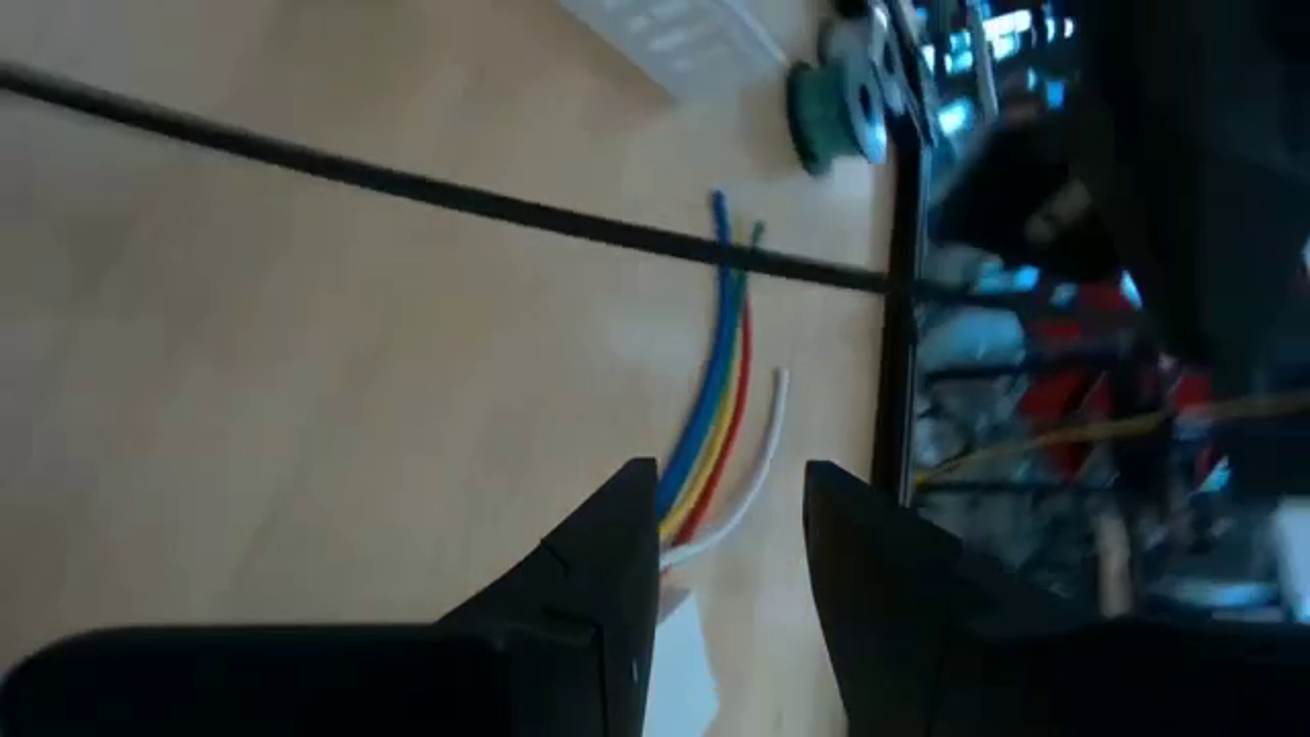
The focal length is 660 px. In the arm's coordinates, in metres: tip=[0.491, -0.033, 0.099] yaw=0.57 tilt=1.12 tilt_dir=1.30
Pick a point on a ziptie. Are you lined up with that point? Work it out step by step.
Ziptie: pixel (410, 195)
Going straight down, the gripper lands at: (392, 505)
Gap right in the picture ≈ -0.014 m, after correcting for the viewing angle (in raw pixels, the point is right of the landing spot)
Gap up in the picture ≈ 0.073 m
Picture right, in the arm's axes = (cos(yaw), sin(yaw)) = (cos(0.57), sin(0.57)) = (0.842, 0.540)
Picture up, in the arm's axes = (-sin(yaw), cos(yaw)) = (-0.540, 0.842)
Move = gap right × picture right + gap up × picture up = -0.014 × (0.842, 0.540) + 0.073 × (-0.540, 0.842) = (-0.051, 0.054) m
Target = tip + move = (0.491, -0.033) + (-0.051, 0.054) = (0.440, 0.021) m
Length of the move = √((-0.051)² + 0.054²) = 0.074 m
Lined up (within 0.02 m)? 0.074 ≥ 0.02, so no
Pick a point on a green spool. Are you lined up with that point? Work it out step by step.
Green spool: pixel (830, 113)
Going straight down, the gripper lands at: (392, 505)
Gap right in the picture ≈ 0.211 m
Gap up in the picture ≈ 0.226 m
Picture right, in the arm's axes = (cos(yaw), sin(yaw)) = (cos(0.57), sin(0.57)) = (0.842, 0.540)
Picture up, in the arm's axes = (-sin(yaw), cos(yaw)) = (-0.540, 0.842)
Move = gap right × picture right + gap up × picture up = 0.211 × (0.842, 0.540) + 0.226 × (-0.540, 0.842) = (0.056, 0.304) m
Target = tip + move = (0.491, -0.033) + (0.056, 0.304) = (0.547, 0.271) m
Length of the move = √(0.056² + 0.304²) = 0.309 m
Lined up (within 0.02 m)? 0.309 ≥ 0.02, so no
